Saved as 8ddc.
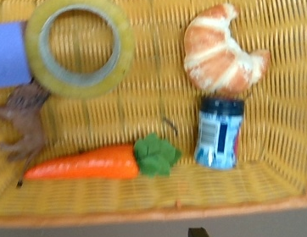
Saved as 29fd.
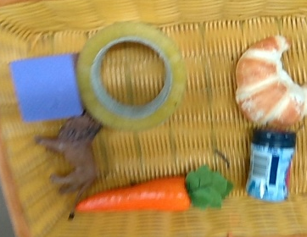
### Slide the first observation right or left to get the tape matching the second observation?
right

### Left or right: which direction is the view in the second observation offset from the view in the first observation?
left

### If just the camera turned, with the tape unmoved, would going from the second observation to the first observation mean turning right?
yes

